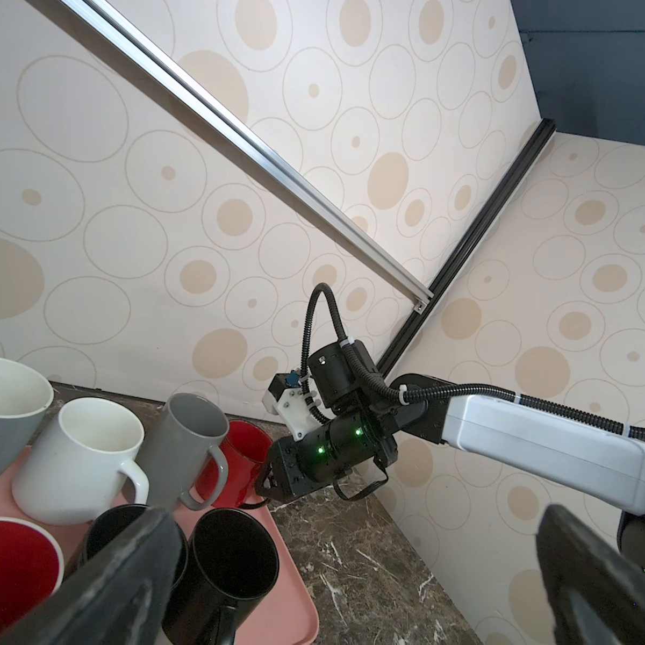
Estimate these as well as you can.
Input: In a NumPy image array indexed as img[row, col] with row 0 at the top, is the row index of the black mug at <231, 572> smaller than that of the white mug at <77, 466>?
Output: no
Input: Which piece, left or right, would the white mug at <77, 466> land in if the picture were sliced top to bottom at a point between the white mug at <77, 466> and the black mug at <231, 572>?
Output: left
Input: Discarding the one that sits lower in the picture, which of the black mug at <231, 572> or the white mug at <77, 466> is kept?
Output: the white mug
Input: Would a coin placed midway between the white mug at <77, 466> and the black mug at <231, 572> be on the right of the black mug at <231, 572> in the photo?
Output: no
